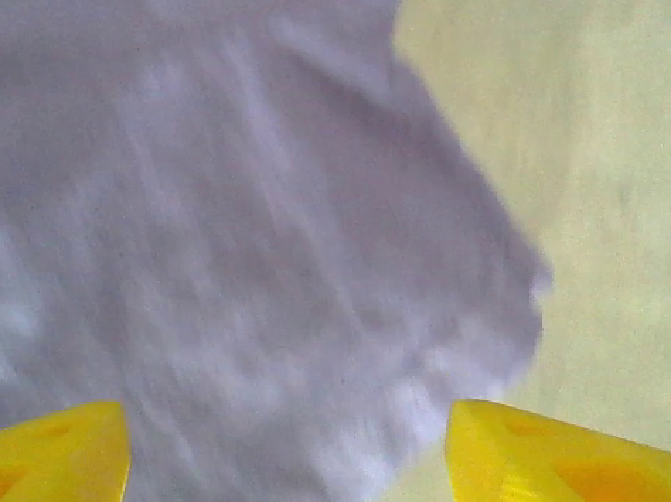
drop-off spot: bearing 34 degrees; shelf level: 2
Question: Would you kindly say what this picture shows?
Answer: A close, slightly blurry view shows a robot gripper over some material lying on a flat surface.

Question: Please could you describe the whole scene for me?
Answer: A wrinkled, greyish-purple cloth covers most of the view, with a plain pale yellowish surface visible on the right. Two yellow gripper fingers reach in from the bottom corners. The image is somewhat blurry, and no other distinct objects are visible.

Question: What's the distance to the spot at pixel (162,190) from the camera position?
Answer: 14.5 centimetres

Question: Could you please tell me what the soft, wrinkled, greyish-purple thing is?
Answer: It appears to be a piece of crumpled fabric.

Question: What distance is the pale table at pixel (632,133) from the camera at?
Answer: 20.1 centimetres

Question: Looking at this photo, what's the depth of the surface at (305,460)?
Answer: 16.5 centimetres

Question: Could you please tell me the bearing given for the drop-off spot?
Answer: 34 degrees

